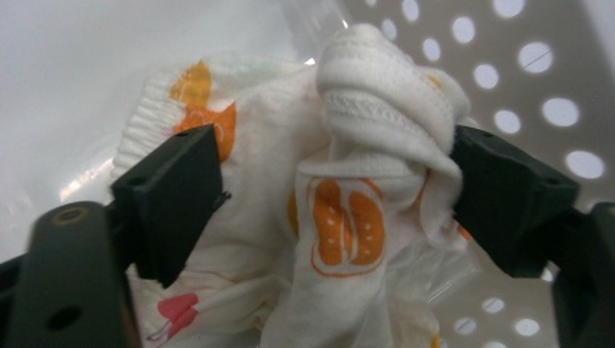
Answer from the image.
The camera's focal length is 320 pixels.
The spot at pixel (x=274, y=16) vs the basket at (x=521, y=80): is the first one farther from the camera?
yes

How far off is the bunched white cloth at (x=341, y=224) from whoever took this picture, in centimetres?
7.1 cm

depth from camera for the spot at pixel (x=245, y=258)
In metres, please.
0.104 m

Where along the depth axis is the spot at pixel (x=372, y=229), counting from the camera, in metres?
0.071 m

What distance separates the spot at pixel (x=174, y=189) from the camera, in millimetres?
71 mm

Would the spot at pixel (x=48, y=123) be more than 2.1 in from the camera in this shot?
yes

